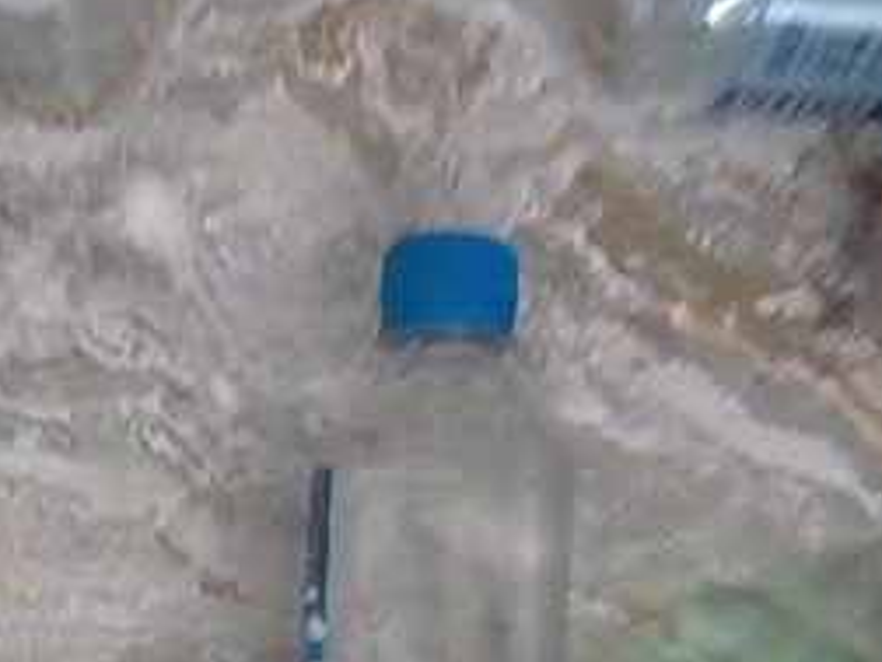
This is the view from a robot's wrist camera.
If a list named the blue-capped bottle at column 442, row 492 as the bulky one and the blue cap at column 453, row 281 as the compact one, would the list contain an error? no
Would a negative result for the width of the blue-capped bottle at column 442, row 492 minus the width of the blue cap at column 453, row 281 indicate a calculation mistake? yes
